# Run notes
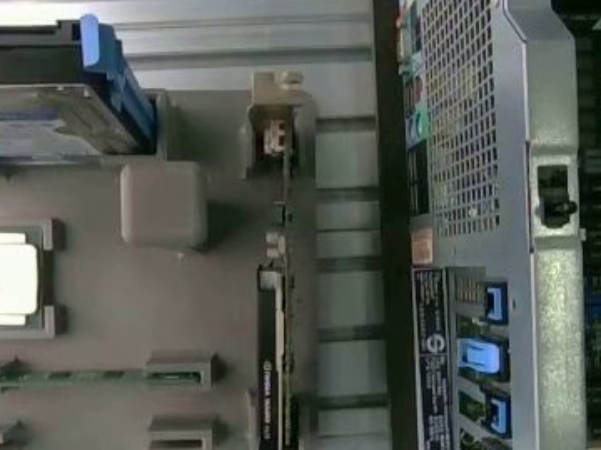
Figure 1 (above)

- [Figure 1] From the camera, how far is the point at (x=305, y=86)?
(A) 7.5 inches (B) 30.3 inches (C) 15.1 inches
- (C) 15.1 inches
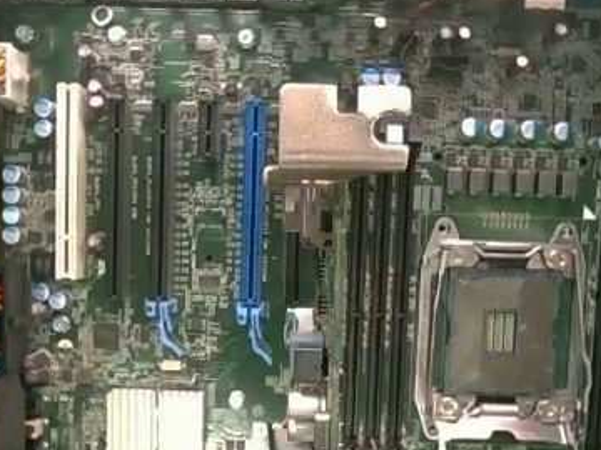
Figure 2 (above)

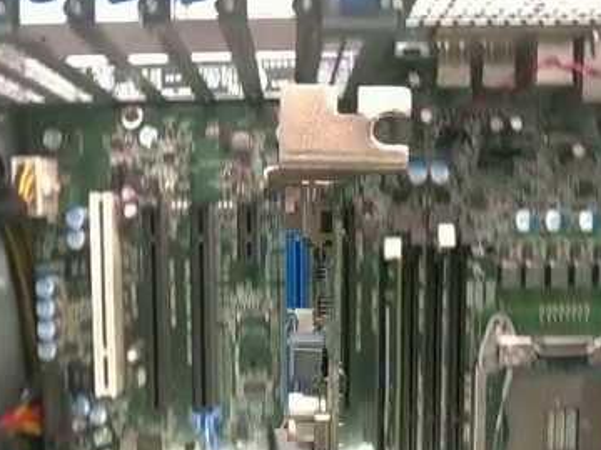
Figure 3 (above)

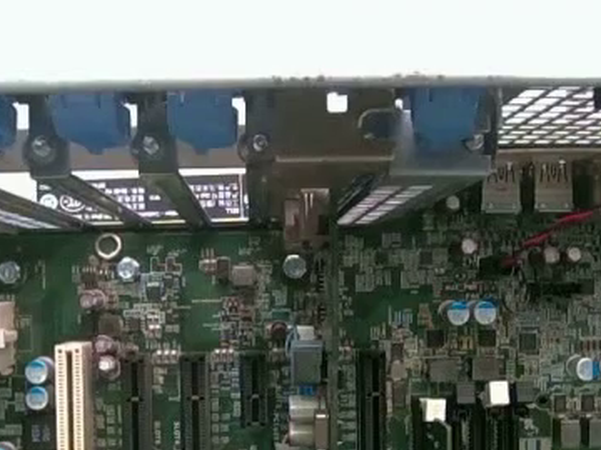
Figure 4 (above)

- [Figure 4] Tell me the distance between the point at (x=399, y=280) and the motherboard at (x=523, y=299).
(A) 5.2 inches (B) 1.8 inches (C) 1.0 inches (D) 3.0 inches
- (B) 1.8 inches
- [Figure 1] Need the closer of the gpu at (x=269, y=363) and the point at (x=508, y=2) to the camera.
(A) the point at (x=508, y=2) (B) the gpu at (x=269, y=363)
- (A) the point at (x=508, y=2)
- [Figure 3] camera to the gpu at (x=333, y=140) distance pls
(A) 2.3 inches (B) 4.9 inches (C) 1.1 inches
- (B) 4.9 inches
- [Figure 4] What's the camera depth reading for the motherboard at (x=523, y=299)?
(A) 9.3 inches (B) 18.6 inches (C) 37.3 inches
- (A) 9.3 inches
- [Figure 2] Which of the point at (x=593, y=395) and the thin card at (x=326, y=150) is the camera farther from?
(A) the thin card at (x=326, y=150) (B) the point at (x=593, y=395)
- (B) the point at (x=593, y=395)
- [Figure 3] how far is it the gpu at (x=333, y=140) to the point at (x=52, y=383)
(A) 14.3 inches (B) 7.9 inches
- (B) 7.9 inches
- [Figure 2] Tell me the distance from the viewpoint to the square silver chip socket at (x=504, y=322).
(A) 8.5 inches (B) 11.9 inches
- (B) 11.9 inches
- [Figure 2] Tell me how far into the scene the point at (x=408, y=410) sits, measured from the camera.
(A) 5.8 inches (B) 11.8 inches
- (B) 11.8 inches
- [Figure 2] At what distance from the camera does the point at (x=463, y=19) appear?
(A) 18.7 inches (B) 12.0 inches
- (B) 12.0 inches
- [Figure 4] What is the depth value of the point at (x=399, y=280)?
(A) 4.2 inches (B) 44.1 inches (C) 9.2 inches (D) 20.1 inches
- (C) 9.2 inches
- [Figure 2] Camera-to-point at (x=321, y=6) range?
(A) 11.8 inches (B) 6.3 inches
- (A) 11.8 inches
